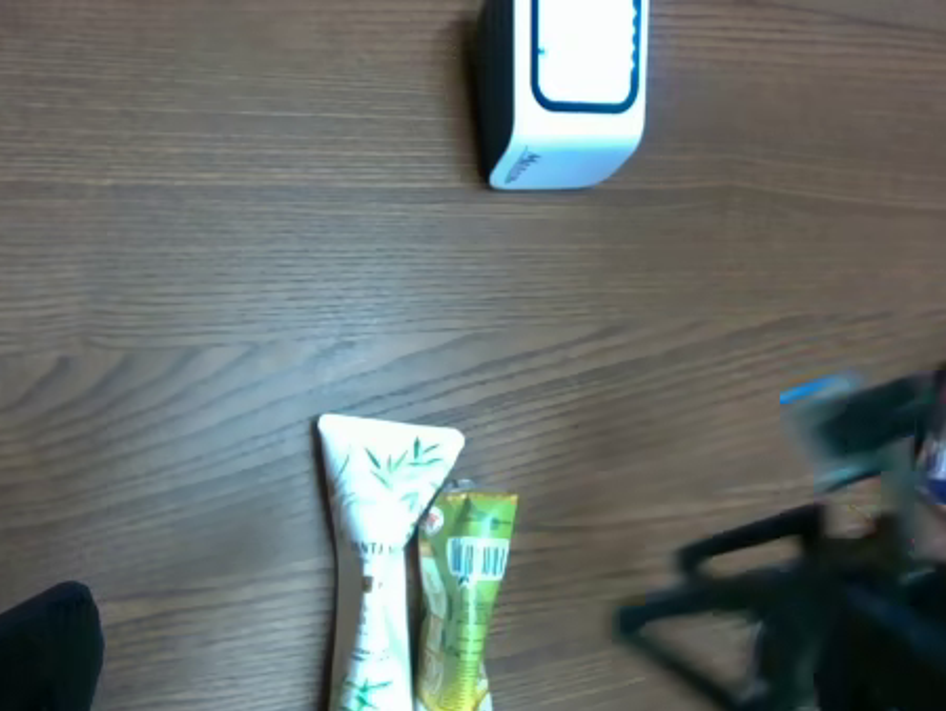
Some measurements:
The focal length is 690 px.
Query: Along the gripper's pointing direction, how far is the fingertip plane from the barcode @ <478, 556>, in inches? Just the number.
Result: 7.4
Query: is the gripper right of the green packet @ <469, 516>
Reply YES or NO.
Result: NO
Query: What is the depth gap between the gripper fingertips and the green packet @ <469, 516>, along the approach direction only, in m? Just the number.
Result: 0.201
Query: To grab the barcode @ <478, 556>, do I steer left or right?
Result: right
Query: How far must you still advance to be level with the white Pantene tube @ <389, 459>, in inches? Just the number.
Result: 9.1
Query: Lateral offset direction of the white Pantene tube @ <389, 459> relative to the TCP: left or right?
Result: left
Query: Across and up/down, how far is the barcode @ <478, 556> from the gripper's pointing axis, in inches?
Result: right by 0.6 / down by 5.9
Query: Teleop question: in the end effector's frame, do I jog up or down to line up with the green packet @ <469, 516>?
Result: down
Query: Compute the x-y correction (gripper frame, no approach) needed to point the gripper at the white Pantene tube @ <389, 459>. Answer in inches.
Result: left by 1.2 / down by 4.7
